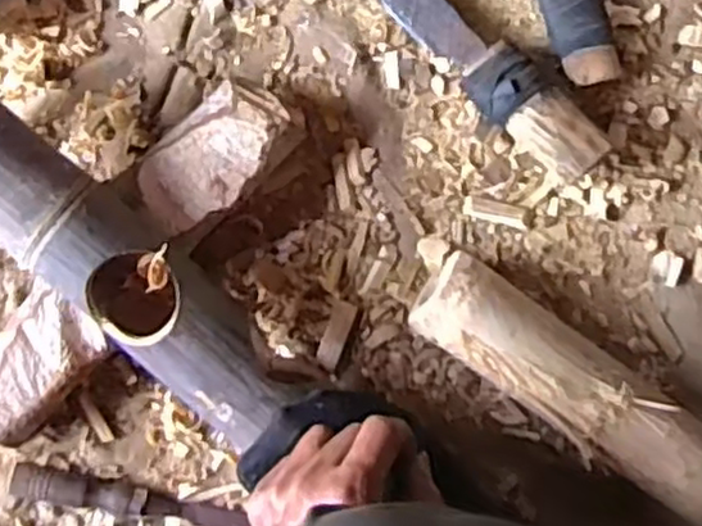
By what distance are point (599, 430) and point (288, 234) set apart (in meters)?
0.26

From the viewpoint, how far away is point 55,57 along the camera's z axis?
660mm

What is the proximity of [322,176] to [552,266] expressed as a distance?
18.5 centimetres

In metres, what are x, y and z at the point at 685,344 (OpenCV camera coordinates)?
(0.240, 0.054, 0.682)

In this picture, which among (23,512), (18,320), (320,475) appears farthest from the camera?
(23,512)

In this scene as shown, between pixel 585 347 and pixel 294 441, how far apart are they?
0.707ft

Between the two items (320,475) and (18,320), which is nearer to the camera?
(320,475)

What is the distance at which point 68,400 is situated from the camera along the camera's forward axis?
0.68 metres

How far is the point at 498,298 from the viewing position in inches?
24.70

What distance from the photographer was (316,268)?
67.9 cm

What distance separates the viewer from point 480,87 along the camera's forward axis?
2.085 feet

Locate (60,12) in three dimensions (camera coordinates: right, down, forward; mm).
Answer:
(-235, -202, 658)

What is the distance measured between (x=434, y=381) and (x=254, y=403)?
157mm

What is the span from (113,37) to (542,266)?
38.1 centimetres

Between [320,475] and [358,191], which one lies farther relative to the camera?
[358,191]

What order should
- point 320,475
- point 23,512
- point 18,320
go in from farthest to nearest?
point 23,512
point 18,320
point 320,475

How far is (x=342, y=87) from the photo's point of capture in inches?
26.36

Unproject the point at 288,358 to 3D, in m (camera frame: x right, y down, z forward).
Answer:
(-0.050, 0.069, 0.670)

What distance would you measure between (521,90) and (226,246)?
0.820 feet

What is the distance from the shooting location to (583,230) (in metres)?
0.68

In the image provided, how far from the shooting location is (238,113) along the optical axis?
0.62 metres

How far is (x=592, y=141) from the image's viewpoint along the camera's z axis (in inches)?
24.63
